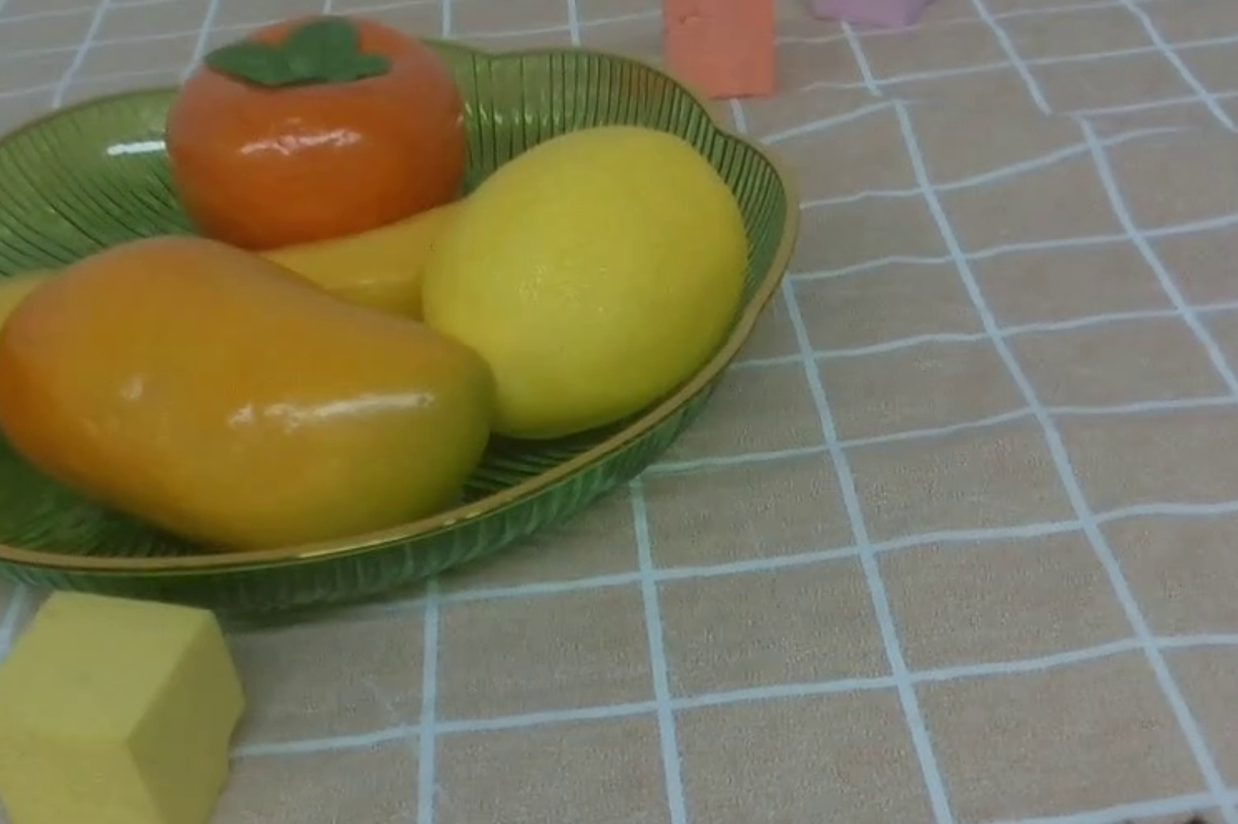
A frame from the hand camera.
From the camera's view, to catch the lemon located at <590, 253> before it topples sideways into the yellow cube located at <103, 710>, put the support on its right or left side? Left
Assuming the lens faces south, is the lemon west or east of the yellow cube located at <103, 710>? West
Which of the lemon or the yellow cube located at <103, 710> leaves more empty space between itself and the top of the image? The yellow cube
